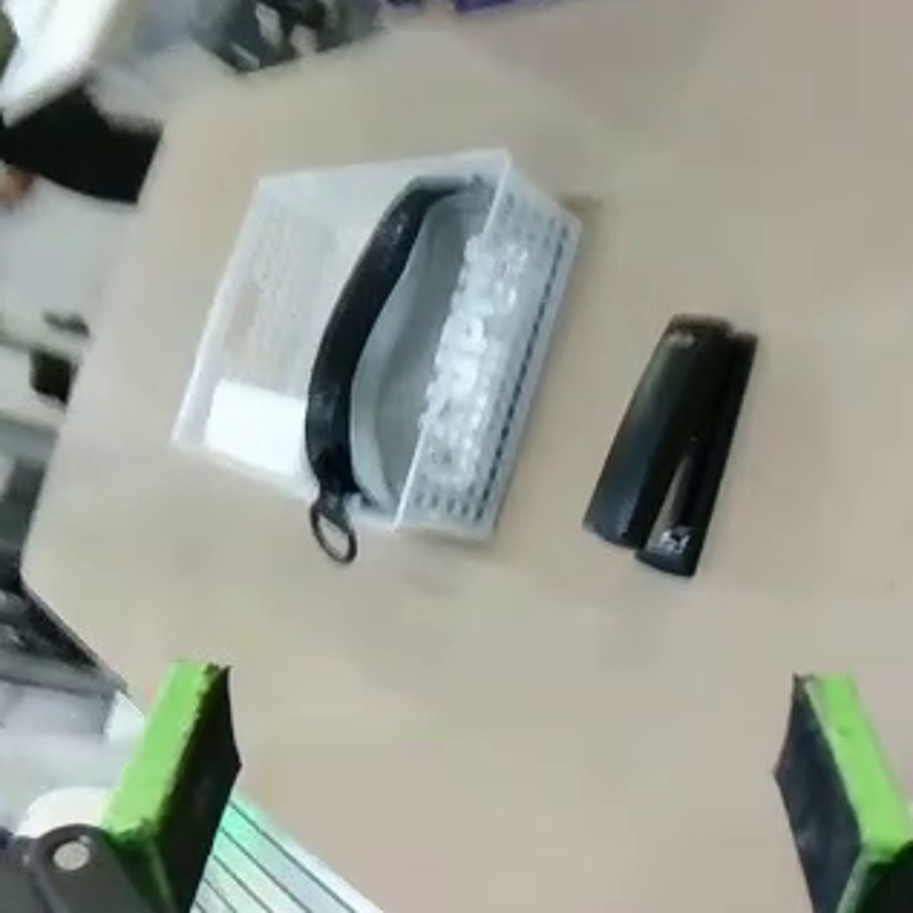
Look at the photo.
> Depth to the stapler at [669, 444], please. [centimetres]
44.9
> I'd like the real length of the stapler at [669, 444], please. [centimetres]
11.2
